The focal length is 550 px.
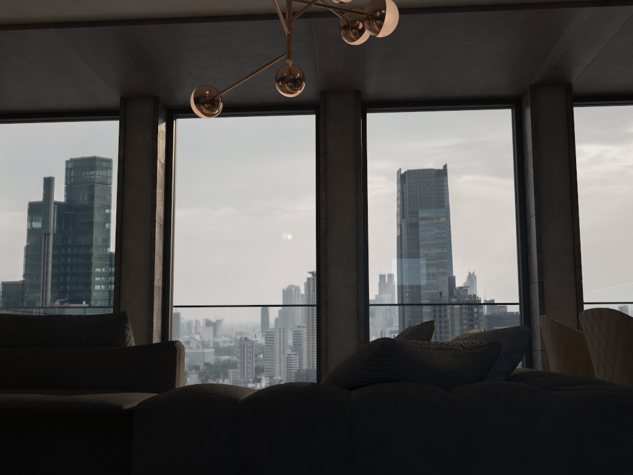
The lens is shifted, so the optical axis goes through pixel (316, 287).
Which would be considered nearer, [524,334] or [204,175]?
[524,334]

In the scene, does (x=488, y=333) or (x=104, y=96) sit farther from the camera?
(x=104, y=96)

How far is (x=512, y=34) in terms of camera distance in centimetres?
415

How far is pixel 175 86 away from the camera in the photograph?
499 cm

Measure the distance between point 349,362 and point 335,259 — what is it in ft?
12.3

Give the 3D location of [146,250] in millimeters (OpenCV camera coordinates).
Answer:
(-1578, -342, 5077)

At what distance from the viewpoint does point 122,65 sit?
4.59m

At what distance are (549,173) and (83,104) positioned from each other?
176 inches

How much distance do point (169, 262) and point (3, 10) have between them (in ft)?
7.75

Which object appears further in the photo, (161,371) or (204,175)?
(204,175)

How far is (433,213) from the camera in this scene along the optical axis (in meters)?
5.22

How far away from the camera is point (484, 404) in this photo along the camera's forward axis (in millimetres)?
1021

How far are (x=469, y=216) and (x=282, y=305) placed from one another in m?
1.97

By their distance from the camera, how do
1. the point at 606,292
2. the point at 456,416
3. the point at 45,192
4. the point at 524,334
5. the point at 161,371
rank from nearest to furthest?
1. the point at 456,416
2. the point at 161,371
3. the point at 524,334
4. the point at 606,292
5. the point at 45,192

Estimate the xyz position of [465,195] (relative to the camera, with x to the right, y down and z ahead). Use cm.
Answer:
(142, -88, 522)

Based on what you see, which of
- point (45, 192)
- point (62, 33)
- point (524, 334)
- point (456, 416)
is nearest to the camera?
point (456, 416)

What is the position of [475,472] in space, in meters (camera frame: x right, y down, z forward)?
(0.29, 0.34, 0.99)

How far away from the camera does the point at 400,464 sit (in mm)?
988

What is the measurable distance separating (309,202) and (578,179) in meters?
2.56

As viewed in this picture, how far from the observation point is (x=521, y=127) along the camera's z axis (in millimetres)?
5203

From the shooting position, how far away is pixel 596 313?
246cm

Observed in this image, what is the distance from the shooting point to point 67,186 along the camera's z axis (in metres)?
5.47

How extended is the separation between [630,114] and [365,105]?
252 centimetres
